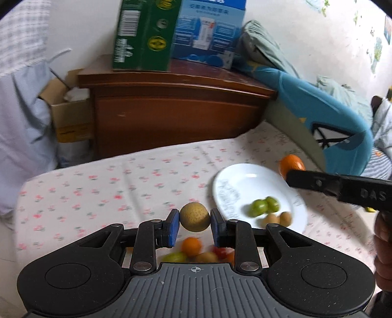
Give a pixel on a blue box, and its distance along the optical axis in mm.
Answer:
[208,31], 478 mm

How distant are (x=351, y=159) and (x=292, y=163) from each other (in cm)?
24.3

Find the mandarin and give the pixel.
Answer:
(291,164)

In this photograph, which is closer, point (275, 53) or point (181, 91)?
point (181, 91)

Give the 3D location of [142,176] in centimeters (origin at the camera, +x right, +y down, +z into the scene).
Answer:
(-10.1, 1.5, 33.3)

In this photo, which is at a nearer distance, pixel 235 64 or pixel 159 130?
pixel 159 130

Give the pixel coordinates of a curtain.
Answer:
(19, 85)

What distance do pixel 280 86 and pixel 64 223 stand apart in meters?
0.575

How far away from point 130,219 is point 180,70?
336 millimetres

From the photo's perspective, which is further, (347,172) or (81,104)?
(81,104)

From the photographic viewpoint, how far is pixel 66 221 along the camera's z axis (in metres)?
0.224

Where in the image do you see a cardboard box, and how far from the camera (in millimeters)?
(68,107), 400 millimeters

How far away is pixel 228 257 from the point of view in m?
0.234

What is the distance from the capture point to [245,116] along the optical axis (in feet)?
1.597

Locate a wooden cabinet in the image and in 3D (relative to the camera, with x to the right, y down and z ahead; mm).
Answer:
[176, 107], at (-46, -141, 401)

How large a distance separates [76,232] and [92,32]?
0.721 meters

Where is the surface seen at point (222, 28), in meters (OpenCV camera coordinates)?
(0.087, -0.461, 0.465)

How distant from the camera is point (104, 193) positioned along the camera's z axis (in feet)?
0.935

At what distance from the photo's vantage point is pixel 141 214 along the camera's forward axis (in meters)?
0.273

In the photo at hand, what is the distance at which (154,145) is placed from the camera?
17.82 inches

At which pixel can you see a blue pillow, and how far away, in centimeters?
[330,122], 31.5 centimeters

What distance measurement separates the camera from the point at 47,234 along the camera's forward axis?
0.196m

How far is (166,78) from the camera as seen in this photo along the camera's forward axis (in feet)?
1.082
